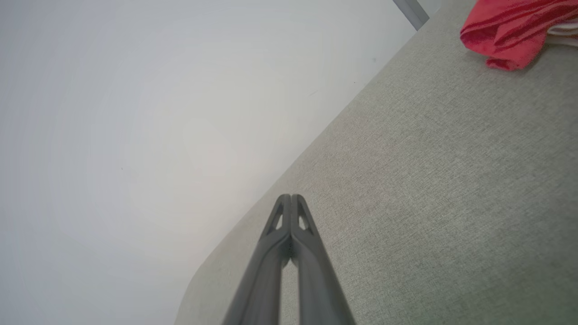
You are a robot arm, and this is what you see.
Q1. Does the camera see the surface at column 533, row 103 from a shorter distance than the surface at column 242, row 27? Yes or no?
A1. Yes

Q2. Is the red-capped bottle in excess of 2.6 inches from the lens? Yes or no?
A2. Not in view

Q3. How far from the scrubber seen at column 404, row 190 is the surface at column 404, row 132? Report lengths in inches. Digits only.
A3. Not in frame

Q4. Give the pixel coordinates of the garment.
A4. column 510, row 32

